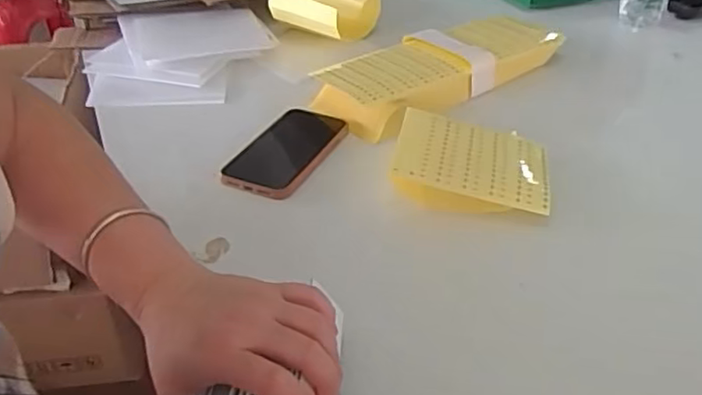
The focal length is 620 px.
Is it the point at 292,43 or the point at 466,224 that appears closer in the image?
the point at 466,224

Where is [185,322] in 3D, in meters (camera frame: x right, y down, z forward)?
(-0.102, 0.077, 0.384)

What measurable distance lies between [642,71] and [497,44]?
0.209 m

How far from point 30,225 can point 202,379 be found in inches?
6.41

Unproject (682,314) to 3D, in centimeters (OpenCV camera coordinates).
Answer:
(27.4, 9.7, 50.4)

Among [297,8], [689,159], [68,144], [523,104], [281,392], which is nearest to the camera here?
[281,392]

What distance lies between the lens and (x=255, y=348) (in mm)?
362

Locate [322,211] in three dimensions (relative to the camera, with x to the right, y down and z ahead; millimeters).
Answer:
(-27, 13, 582)

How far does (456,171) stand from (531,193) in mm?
71

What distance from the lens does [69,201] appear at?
16.89 inches

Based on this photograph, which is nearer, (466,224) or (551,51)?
(466,224)

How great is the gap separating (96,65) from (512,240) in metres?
0.561

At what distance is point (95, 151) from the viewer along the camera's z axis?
0.454 meters

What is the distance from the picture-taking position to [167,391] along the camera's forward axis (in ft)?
1.241

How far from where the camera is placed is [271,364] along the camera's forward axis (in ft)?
1.167

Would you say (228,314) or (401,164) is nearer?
(228,314)

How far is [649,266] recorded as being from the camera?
532mm

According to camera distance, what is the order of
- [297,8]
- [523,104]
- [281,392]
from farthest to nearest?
1. [297,8]
2. [523,104]
3. [281,392]

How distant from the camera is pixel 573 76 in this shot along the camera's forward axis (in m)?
0.830

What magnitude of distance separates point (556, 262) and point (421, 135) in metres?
0.182

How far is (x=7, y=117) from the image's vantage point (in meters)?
0.445

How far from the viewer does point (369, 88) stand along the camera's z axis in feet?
2.326

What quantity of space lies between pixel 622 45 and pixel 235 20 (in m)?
0.565
